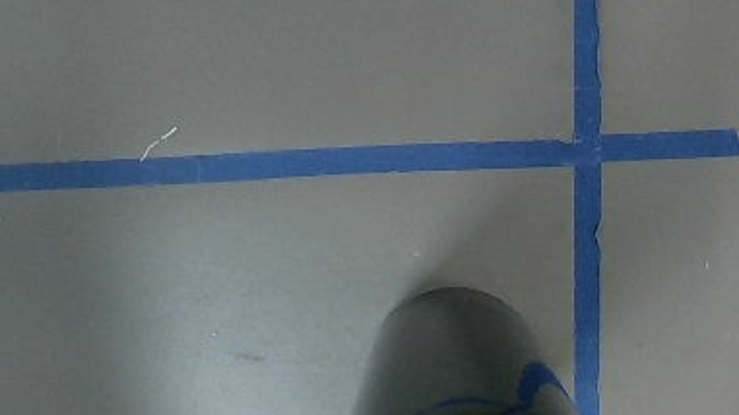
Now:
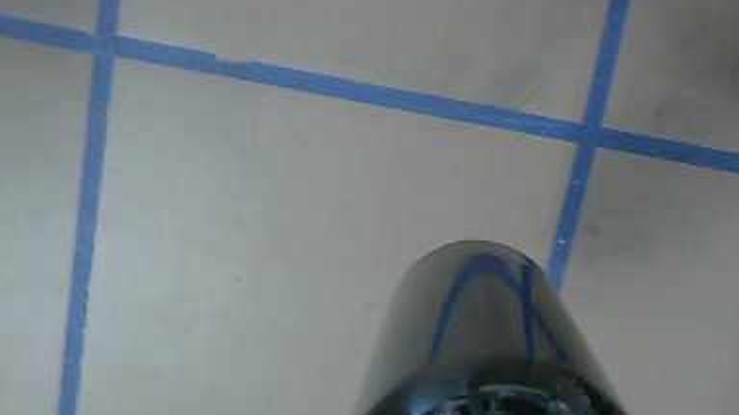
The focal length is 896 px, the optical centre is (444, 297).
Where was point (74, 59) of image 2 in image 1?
[555, 177]
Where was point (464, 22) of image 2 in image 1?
out of view
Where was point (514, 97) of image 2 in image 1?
out of view
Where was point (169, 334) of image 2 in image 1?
out of view
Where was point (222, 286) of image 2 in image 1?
out of view
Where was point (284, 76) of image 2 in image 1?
out of view
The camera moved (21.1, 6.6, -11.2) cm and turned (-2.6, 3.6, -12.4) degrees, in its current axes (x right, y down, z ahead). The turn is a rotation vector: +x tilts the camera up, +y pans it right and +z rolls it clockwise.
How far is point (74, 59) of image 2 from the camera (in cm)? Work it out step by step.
Match in image 1: (555, 177)
Lens distortion: small
Corrected for the turn = (555, 177) rotated by (2.6, -3.6, 12.4) degrees = (527, 157)
Disparity in x = 527 − 74 = 453 px
Pixels from centre = 527 − 444 = 83 px
Depth = (focal length × move right − pixels from centre × move ahead) / disparity = (896 × 21.1 − 83 × (-11.2)) / 453 = (18905.6 − (-929.6)) / 453 = 19835.2 / 453 = 43.8 cm
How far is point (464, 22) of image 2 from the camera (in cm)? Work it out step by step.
Match in image 1: out of view, so can't triangulate
Estimated depth ≈ 44.0 cm
